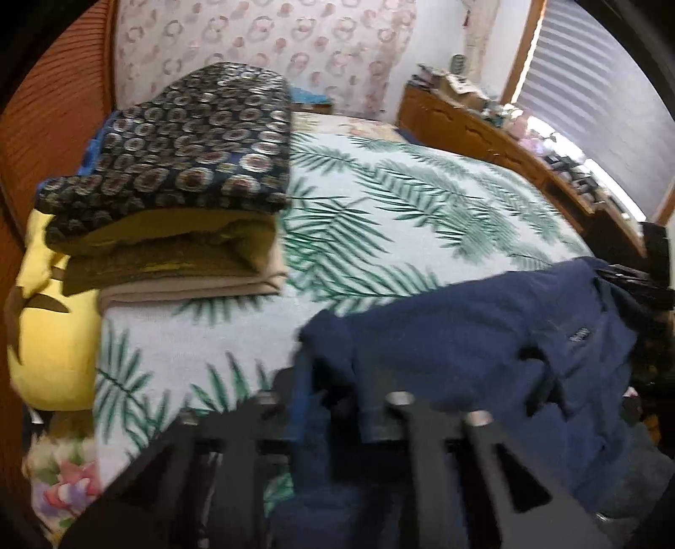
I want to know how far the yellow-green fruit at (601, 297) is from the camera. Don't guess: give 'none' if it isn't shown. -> none
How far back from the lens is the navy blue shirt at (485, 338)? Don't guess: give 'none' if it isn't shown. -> Approximately 13.4 centimetres
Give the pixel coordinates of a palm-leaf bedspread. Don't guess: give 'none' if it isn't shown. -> (401, 220)
